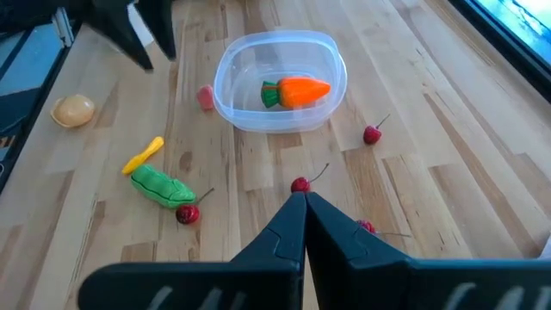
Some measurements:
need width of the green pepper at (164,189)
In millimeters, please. 31
